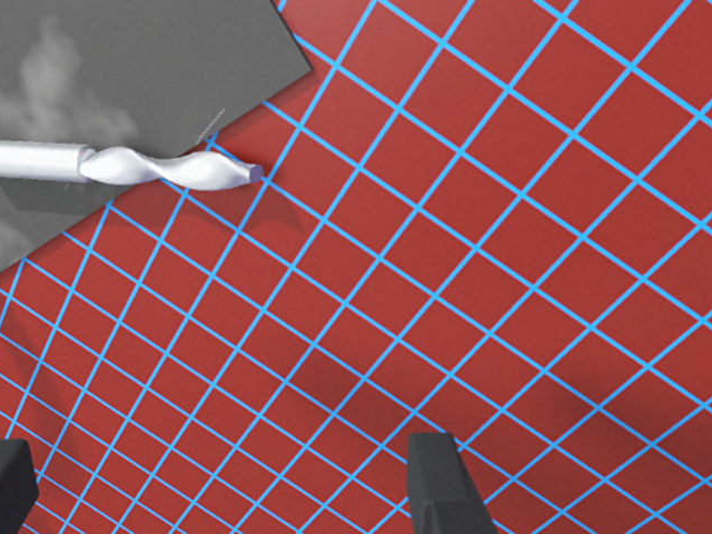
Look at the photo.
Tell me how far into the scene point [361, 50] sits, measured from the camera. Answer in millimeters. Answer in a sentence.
Seen from the camera, point [361, 50] lies at a depth of 143 millimetres.
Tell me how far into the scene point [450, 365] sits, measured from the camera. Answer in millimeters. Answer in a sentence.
Seen from the camera, point [450, 365] lies at a depth of 173 millimetres.
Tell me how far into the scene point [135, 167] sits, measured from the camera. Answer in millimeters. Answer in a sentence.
Seen from the camera, point [135, 167] lies at a depth of 158 millimetres.
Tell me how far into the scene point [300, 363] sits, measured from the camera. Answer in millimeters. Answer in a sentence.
Seen from the camera, point [300, 363] lies at a depth of 185 millimetres.
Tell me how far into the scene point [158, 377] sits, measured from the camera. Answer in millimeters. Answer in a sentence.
Seen from the camera, point [158, 377] lies at a depth of 200 millimetres.
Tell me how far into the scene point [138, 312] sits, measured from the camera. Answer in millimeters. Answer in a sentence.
Seen from the camera, point [138, 312] lies at a depth of 190 millimetres.
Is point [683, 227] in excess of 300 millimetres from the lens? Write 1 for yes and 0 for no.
0
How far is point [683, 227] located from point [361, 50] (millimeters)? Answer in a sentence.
The direct distance between point [683, 227] and point [361, 50] works out to 78 millimetres.
